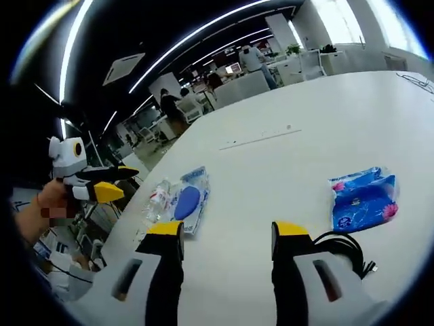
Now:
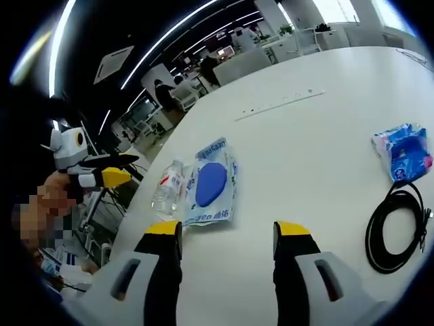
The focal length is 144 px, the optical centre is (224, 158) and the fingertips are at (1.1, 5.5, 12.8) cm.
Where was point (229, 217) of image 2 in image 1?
[193, 232]
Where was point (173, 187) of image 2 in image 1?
[159, 202]
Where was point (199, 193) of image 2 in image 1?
[177, 210]
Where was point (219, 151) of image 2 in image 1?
[198, 178]
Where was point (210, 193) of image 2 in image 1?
[184, 211]
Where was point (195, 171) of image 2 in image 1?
[178, 191]
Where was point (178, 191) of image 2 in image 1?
[163, 205]
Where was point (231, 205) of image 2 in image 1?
[196, 222]
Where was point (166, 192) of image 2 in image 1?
[153, 205]
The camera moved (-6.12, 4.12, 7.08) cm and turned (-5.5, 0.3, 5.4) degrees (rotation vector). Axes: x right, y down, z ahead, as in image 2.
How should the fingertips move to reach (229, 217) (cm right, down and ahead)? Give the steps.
In image 1: (193, 232)
Lens distortion: too large to triangulate
Depth ~ 20.5 cm
Right of the camera ~ 0.8 cm
Down from the camera ~ 9.0 cm
Offset = (right, down, depth) - fingertips = (0.8, 9.0, 20.5) - (1.1, 5.5, 12.8) = (-0.3, 3.5, 7.7) cm
Between the fingers? no
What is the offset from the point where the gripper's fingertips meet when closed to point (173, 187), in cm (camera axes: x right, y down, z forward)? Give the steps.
In image 1: (159, 202)
Lens distortion: too large to triangulate
Depth ~ 31.6 cm
Right of the camera ~ -11.9 cm
Down from the camera ~ 6.8 cm
Offset = (right, down, depth) - fingertips = (-11.9, 6.8, 31.6) - (1.1, 5.5, 12.8) = (-13.0, 1.3, 18.8) cm
Between the fingers? no
